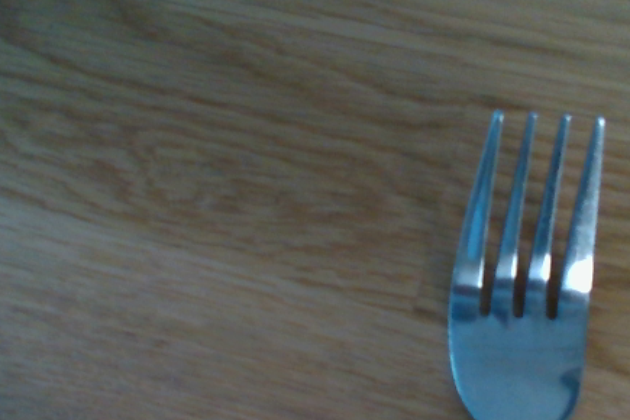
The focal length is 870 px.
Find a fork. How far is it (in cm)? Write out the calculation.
Location: (523, 358)
Opposite edges: (453, 374), (581, 384)
Apparent size = √((581 − 453)² + (384 − 374)²) = 128 px
Actual size ≈ 2.6 cm
Distance = focal length × actual size ÷ apparent size = 870 × 2.6 ÷ 128 = 17.7 cm
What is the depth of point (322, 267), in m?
0.195
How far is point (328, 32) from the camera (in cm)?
20.5
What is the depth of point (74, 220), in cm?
19.6
